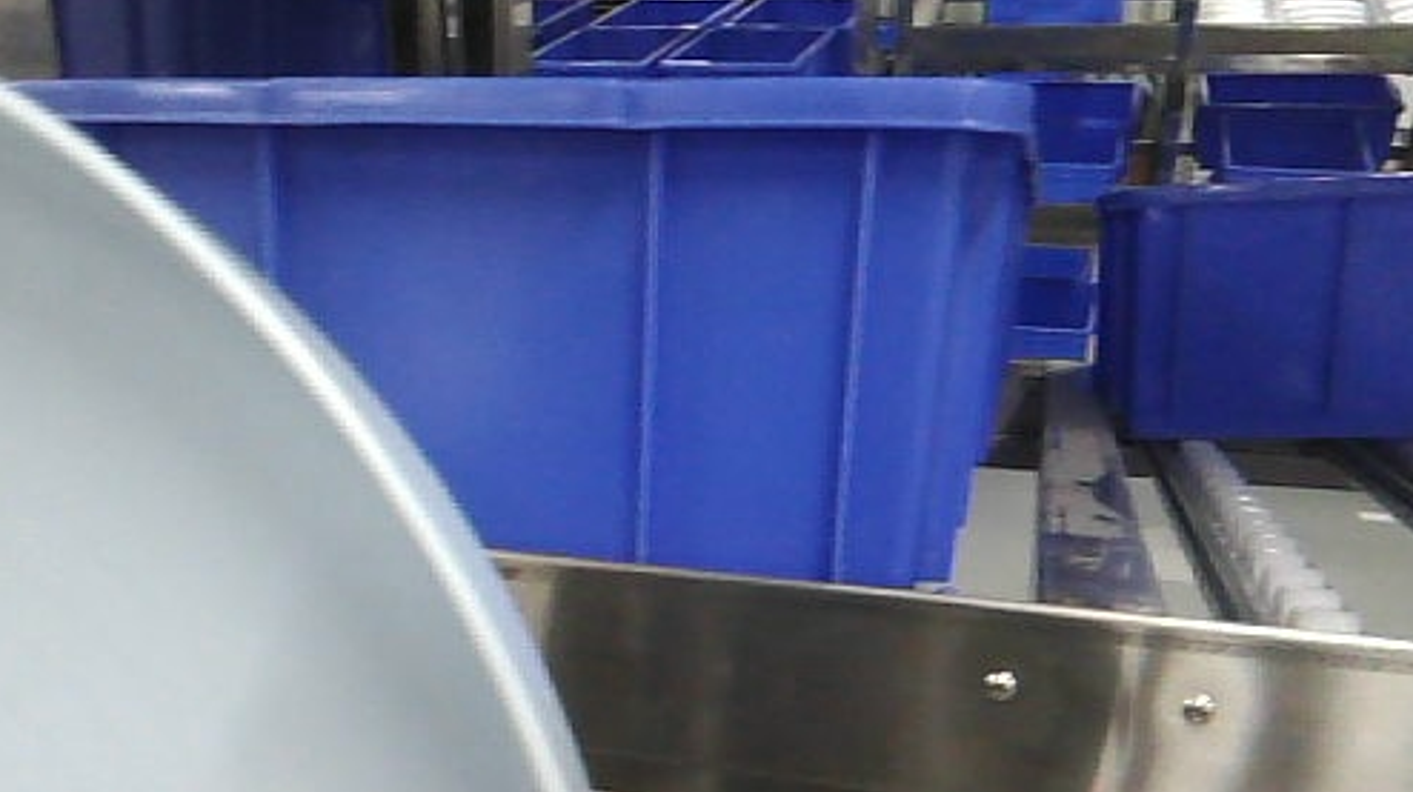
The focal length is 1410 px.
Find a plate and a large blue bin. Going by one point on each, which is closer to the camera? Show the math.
Plate: pixel (44, 713), depth ≈ 14.8 cm
Large blue bin: pixel (559, 313), depth ≈ 44.5 cm
Comparison: 14.8 < 44.5
Closer to the camera: plate
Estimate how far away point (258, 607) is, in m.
0.136
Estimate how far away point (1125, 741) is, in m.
0.423
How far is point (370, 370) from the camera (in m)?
0.471
